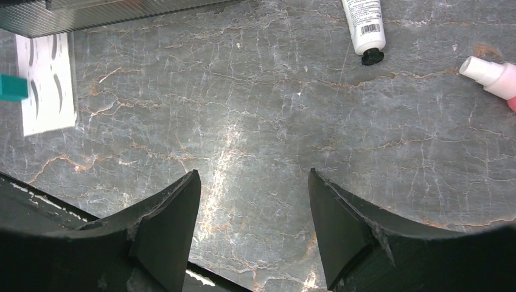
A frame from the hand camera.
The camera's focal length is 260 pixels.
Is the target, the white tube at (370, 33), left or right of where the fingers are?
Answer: right
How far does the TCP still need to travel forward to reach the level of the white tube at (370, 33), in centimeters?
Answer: approximately 12.5 centimetres
